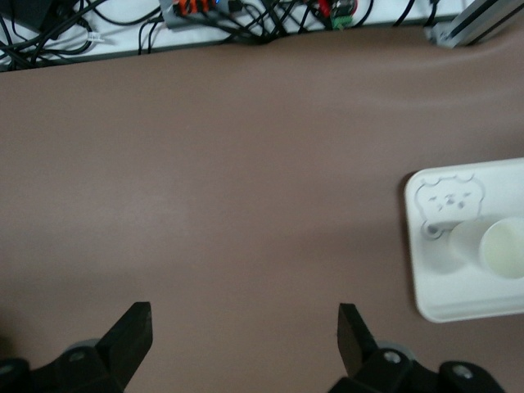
> how far ahead along the gripper direction is the white cup
A: 22 centimetres
B: 48 centimetres
C: 10 centimetres
A: 22 centimetres
> Where is the white cup left-right relative to the gripper fingers, and how far?
A: right by 29 centimetres
B: left by 29 centimetres
A: right by 29 centimetres
